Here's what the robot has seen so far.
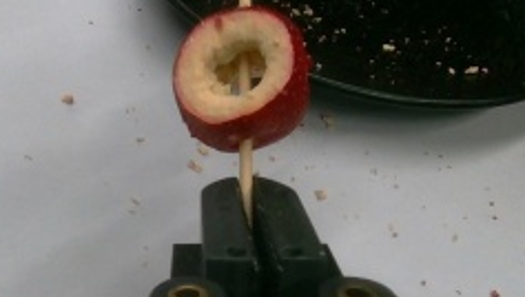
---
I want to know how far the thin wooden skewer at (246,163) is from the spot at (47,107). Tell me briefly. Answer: 10.4cm or so.
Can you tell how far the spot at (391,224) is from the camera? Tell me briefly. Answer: 16.6cm, roughly.
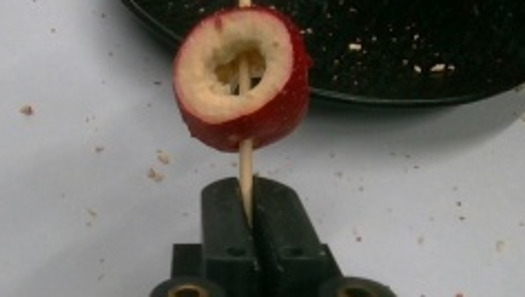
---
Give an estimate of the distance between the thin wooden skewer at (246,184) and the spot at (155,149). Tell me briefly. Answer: I'd say 7.7cm.
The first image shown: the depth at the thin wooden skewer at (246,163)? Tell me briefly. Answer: Maybe 9.8cm.
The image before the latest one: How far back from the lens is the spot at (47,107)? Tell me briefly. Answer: 16.8cm or so.
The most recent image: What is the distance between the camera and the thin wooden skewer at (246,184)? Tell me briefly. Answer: It's about 9.8cm away.
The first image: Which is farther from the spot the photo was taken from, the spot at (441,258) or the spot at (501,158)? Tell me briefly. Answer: It would be the spot at (501,158).
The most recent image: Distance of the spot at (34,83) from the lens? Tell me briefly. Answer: I'd estimate 17.7cm.
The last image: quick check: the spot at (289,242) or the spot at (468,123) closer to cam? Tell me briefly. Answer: The spot at (289,242) is the nearer one.
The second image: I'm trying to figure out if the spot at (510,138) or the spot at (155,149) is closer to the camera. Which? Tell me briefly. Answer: The spot at (155,149) is the nearer one.
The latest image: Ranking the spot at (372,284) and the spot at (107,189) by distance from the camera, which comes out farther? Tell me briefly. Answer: Farther: the spot at (107,189)
